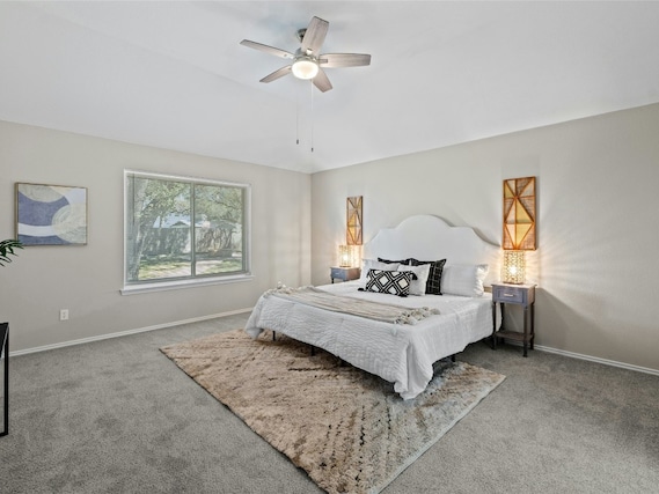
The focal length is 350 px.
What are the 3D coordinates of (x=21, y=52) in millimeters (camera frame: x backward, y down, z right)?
(-2967, -1675, -2655)

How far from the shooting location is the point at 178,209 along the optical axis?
4.97 metres

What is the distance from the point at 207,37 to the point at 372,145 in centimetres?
267

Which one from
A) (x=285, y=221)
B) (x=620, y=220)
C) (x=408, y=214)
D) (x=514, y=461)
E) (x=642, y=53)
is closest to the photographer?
(x=514, y=461)

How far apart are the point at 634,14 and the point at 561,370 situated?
9.60 ft

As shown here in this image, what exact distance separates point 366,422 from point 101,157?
413 centimetres

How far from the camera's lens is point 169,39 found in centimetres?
302

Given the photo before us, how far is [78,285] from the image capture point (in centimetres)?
398

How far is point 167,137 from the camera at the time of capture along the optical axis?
448 centimetres

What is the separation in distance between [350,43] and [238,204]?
10.6 ft

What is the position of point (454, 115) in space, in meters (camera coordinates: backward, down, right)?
(-4.04, -1.52, 1.44)

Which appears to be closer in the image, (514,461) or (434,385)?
(514,461)

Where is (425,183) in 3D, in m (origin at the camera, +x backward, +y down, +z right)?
(-4.84, -0.88, 1.32)

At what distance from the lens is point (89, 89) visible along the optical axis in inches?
137

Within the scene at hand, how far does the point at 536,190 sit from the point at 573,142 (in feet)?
1.84

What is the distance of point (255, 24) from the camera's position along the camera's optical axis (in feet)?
9.15

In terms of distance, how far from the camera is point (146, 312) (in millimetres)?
4525

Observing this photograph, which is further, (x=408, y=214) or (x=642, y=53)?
(x=408, y=214)

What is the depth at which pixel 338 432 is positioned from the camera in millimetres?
2221

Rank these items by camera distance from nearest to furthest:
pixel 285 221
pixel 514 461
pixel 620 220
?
1. pixel 514 461
2. pixel 620 220
3. pixel 285 221

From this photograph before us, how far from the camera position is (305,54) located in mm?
2660

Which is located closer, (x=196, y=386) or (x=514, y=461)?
(x=514, y=461)

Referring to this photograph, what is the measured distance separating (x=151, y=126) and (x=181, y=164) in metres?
0.71
